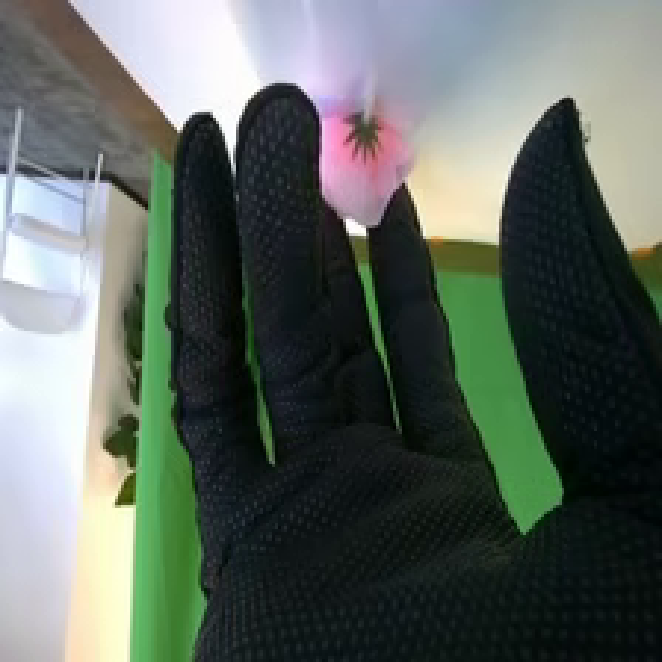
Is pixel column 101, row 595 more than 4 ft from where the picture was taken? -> yep
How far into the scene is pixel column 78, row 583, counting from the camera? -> 8.1 ft
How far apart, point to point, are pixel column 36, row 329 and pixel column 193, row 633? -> 8.1 ft
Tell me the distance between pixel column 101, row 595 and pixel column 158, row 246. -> 9.0 ft
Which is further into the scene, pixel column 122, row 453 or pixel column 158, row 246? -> pixel column 122, row 453
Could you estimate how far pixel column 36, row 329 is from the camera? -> 7.9 ft
